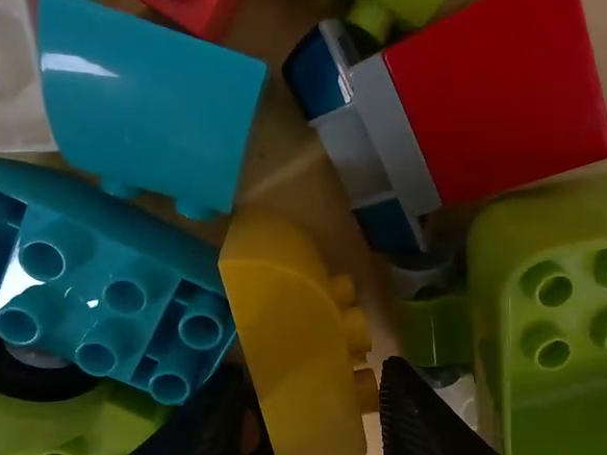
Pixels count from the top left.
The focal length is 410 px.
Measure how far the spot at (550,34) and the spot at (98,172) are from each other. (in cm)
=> around 7.9 centimeters
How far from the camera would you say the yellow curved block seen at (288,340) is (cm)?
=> around 7.4 centimeters
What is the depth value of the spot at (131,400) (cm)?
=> around 9.2 centimeters
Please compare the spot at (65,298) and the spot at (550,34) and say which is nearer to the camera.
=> the spot at (550,34)
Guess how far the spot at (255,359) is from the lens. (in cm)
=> around 7.5 centimeters
